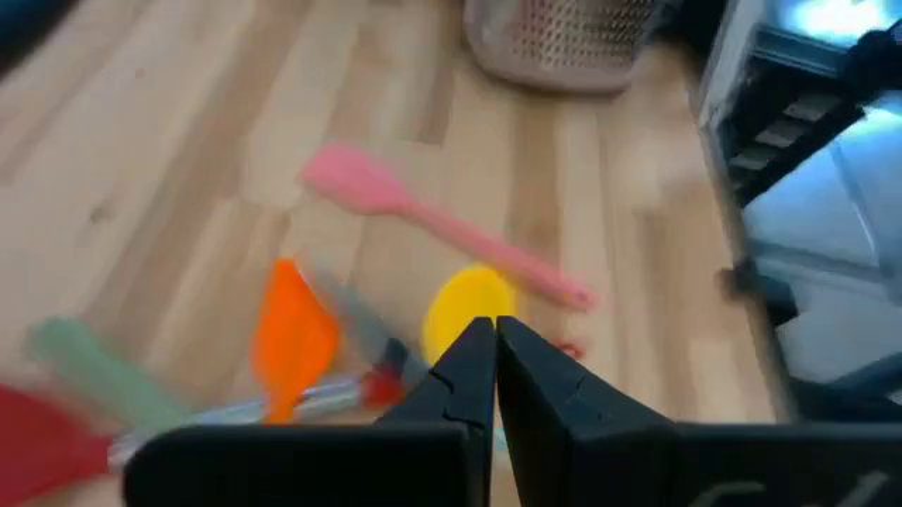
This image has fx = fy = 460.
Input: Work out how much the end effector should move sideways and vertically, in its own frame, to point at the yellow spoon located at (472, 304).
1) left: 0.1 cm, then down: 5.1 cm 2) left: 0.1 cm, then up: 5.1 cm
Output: 1
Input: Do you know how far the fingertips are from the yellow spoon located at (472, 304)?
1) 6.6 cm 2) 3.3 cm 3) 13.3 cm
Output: 3
